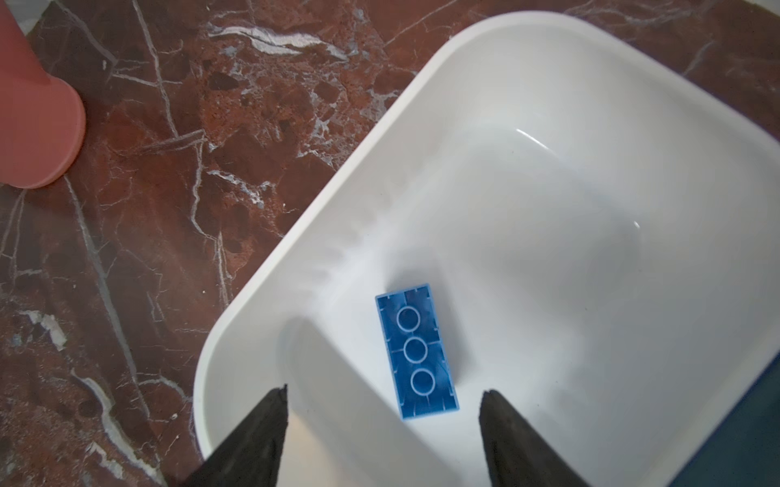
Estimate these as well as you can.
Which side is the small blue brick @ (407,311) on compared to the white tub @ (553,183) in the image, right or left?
left
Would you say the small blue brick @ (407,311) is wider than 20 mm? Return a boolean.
true
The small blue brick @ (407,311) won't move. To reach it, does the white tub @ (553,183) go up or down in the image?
down
